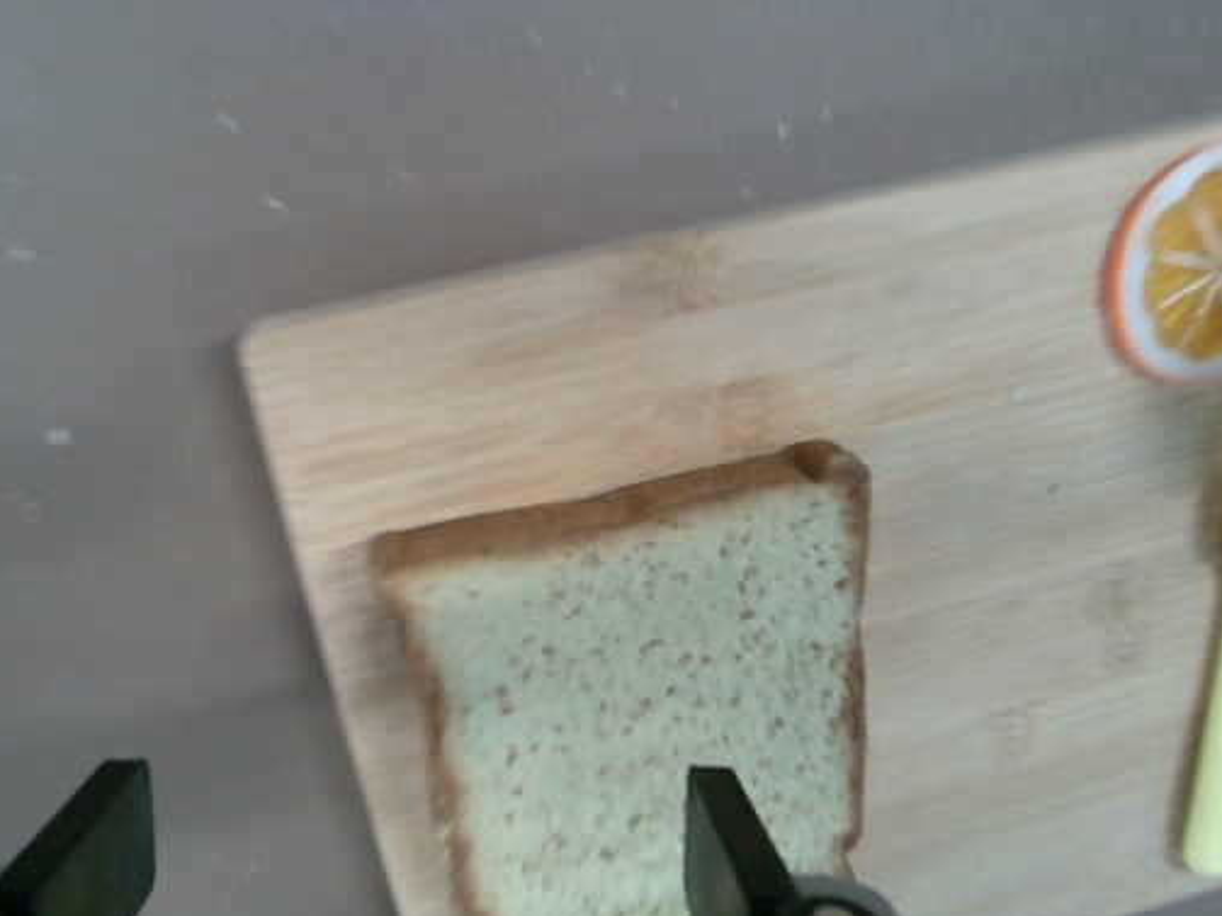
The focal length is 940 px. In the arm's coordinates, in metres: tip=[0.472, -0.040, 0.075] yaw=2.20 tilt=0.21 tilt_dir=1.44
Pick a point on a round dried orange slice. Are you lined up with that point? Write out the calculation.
Round dried orange slice: pixel (1194, 261)
Going straight down, the gripper lands at: (405, 659)
Error right in the image ≈ 0.194 m
Error up in the image ≈ 0.083 m
Image right, in the arm's axes = (cos(yaw), sin(yaw)) = (cos(2.20), sin(2.20)) = (-0.589, 0.808)
Image up, in the arm's axes = (-sin(yaw), cos(yaw)) = (-0.808, -0.589)
Move = error right × image right + error up × image up = 0.194 × (-0.589, 0.808) + 0.083 × (-0.808, -0.589) = (-0.181, 0.108) m
Goal = tip + move = (0.472, -0.040) + (-0.181, 0.108) = (0.291, 0.068) m
Length of the move = √((-0.181)² + 0.108²) = 0.211 m
Lined up (within 0.02 m)? 0.211 ≥ 0.02, so no
